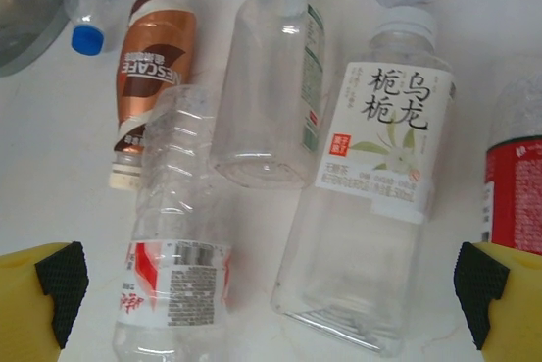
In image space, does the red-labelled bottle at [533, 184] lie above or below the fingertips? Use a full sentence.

In the shot, the red-labelled bottle at [533, 184] is above the fingertips.

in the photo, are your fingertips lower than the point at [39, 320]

No.

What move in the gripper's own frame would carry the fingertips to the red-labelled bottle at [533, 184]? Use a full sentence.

The gripper should go 11.3 centimetres to the right, 2.4 centimetres down and 6.8 centimetres forward.

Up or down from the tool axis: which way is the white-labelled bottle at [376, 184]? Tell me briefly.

Go down.

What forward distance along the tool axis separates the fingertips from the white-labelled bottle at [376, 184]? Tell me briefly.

I'd say 9.5 centimetres.

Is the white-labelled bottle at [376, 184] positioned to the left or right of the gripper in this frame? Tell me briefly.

Pretty sure it's right.

